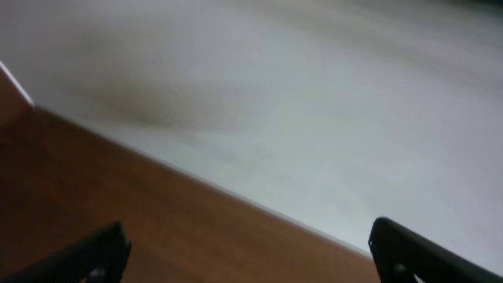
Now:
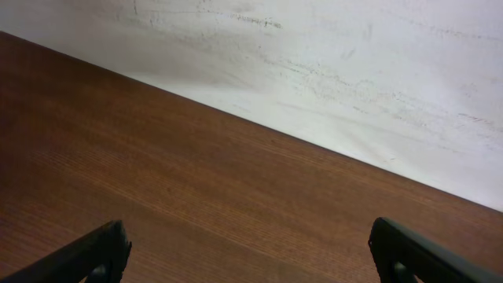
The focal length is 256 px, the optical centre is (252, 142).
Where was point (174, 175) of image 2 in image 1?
[195, 242]
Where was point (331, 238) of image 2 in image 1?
out of view
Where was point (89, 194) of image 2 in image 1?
[133, 252]
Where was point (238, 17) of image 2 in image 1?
[253, 152]
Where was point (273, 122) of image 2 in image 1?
[267, 208]
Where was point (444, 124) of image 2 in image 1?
[368, 219]
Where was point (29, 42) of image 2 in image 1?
[103, 138]
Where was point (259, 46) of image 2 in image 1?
[263, 166]
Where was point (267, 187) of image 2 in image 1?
[260, 256]
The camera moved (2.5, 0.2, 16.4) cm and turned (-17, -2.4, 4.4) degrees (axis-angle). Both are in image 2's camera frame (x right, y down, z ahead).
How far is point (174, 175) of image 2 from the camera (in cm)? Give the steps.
Same point in image 1: (195, 242)
Lens distortion: small
With the camera's turn undone = (195, 242) rotated by (17, 2.4, -4.4) degrees = (214, 164)
Disparity in x = 214 - 174 = 40 px
Pixels from centre = 214 - 252 = -38 px
Depth = (focal length * move right - pixels from centre * move ahead) / disparity = (256 * 2.5 - (-38) * 16.4) / 40 = (640 - (-623.2)) / 40 = 1263.2 / 40 = 31.6 cm
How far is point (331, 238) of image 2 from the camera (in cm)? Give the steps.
Same point in image 1: out of view, so can't triangulate
Depth ≈ 30.2 cm
